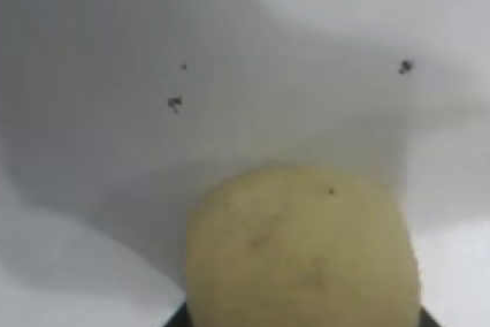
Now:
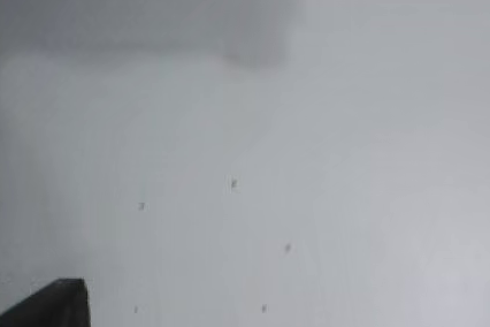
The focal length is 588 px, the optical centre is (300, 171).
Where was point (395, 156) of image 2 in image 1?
out of view
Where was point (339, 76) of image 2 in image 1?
out of view
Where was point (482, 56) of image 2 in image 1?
out of view
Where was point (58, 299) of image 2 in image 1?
on the gripper
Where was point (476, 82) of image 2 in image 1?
out of view
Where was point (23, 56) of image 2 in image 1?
out of view
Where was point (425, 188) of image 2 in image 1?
out of view
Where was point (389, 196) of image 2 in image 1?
out of view
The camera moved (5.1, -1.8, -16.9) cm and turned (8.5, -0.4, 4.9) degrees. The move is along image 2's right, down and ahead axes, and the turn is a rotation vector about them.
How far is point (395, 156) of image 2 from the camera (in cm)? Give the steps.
Same point in image 1: out of view, so can't triangulate
Depth ~ 30.4 cm
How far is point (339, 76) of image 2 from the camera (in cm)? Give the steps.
Same point in image 1: out of view, so can't triangulate
Depth ~ 29.7 cm
